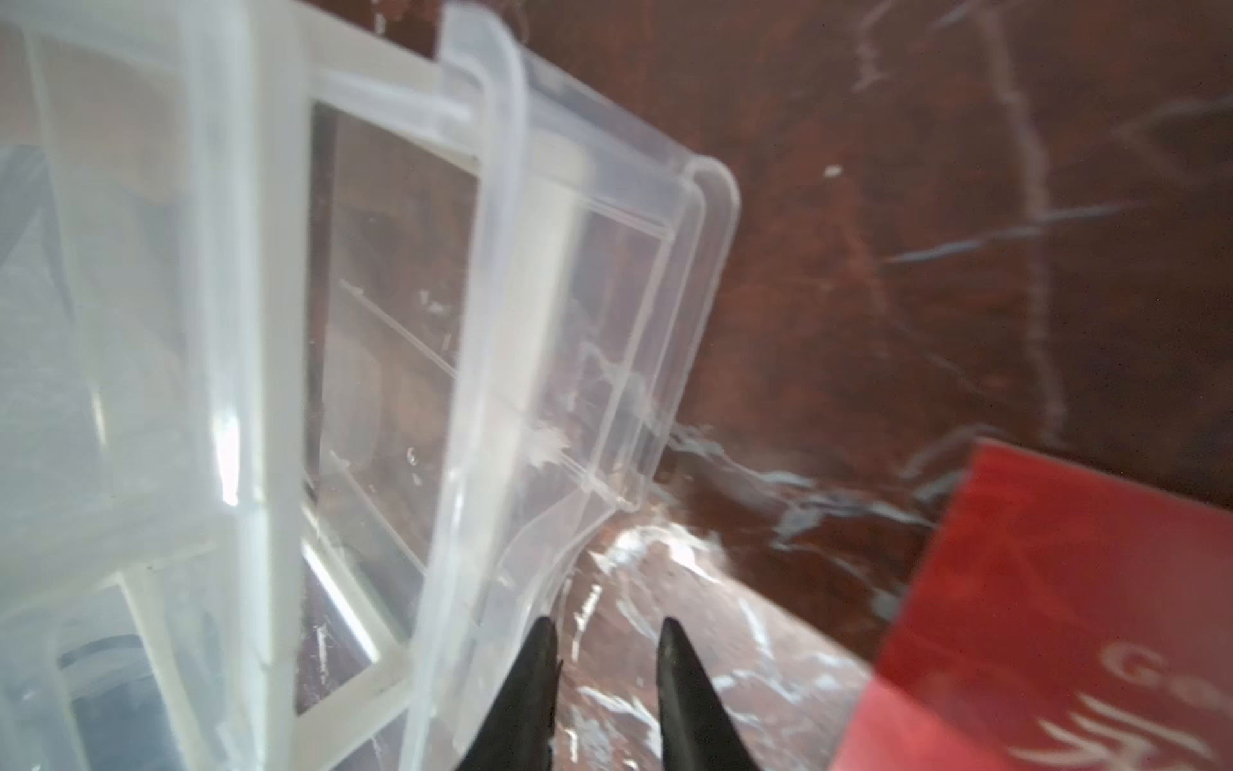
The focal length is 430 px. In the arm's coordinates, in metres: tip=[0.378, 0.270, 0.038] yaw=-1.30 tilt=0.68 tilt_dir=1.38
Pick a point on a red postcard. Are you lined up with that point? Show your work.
Red postcard: at (1068, 635)
Going straight down, the gripper lands at: (666, 572)
Offset right in the picture ≈ 0.074 m
Offset up in the picture ≈ 0.017 m (as if seen from straight overhead; perspective puts the point's pixel below the landing spot)
Picture right, in the arm's axes = (cos(yaw), sin(yaw)) = (cos(-1.30), sin(-1.30)) = (0.267, -0.964)
Picture up, in the arm's axes = (-sin(yaw), cos(yaw)) = (0.964, 0.267)
Move = offset right × picture right + offset up × picture up = 0.074 × (0.267, -0.964) + 0.017 × (0.964, 0.267) = (0.036, -0.067) m
New position = tip + move = (0.378, 0.270) + (0.036, -0.067) = (0.414, 0.203) m
Length of the move = √(0.036² + (-0.067)²) = 0.076 m
Lined up (within 0.02 m)? 0.076 ≥ 0.02, so no
